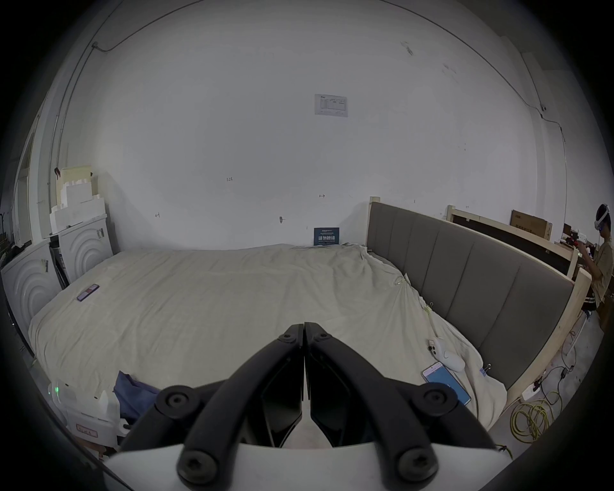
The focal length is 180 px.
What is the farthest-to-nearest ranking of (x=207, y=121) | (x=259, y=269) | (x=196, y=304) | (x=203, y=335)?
(x=207, y=121), (x=259, y=269), (x=196, y=304), (x=203, y=335)

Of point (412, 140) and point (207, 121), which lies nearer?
point (207, 121)

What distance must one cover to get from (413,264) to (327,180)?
0.765m

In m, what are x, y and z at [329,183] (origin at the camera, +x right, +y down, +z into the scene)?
(0.147, -0.411, 1.155)

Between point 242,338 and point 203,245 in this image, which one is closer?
point 242,338

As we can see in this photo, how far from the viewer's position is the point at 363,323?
19.90 inches

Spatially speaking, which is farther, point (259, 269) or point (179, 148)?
point (179, 148)

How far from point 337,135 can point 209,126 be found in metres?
0.863

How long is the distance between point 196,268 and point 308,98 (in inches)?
49.37

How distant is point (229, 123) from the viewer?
0.952 m

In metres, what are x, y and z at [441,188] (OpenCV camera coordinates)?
(1.140, -0.487, 1.224)

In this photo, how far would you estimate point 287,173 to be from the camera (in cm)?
110.7

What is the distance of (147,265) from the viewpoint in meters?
0.830

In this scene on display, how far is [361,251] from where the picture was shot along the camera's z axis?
1020 mm

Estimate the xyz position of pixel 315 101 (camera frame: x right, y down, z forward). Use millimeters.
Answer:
(54, -962, 959)

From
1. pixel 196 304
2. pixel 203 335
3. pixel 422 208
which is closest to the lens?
pixel 203 335

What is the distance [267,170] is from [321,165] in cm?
35.2

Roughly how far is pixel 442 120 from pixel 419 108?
0.267m

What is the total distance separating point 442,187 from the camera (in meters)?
1.220

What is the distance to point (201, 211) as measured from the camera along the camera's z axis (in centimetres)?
111.9

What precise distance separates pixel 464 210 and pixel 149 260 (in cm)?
263.0

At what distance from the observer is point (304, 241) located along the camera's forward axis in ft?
4.146

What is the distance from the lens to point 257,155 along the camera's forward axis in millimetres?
1050
